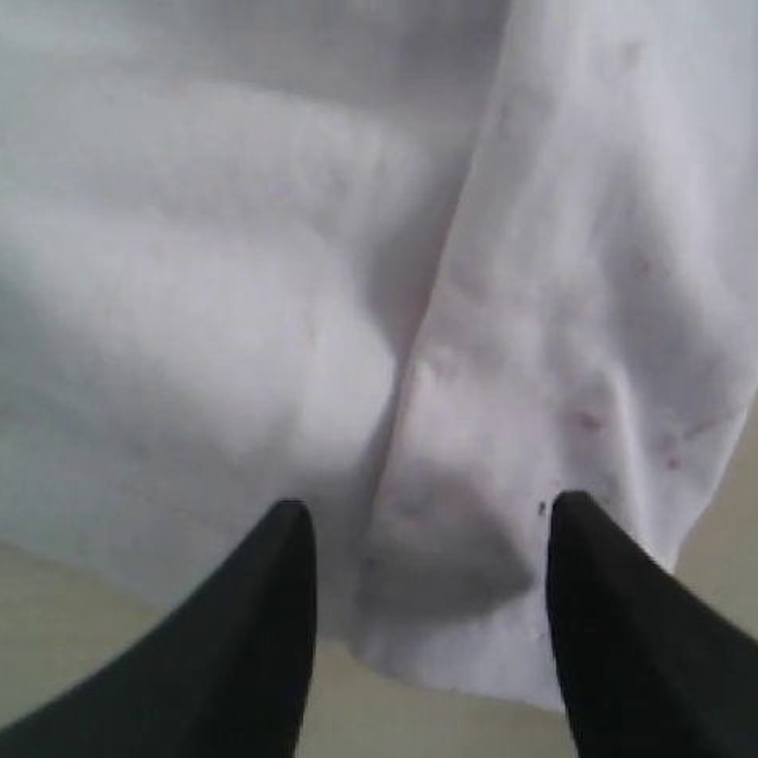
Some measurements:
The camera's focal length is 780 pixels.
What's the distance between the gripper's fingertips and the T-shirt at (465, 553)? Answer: roughly 2.5 cm
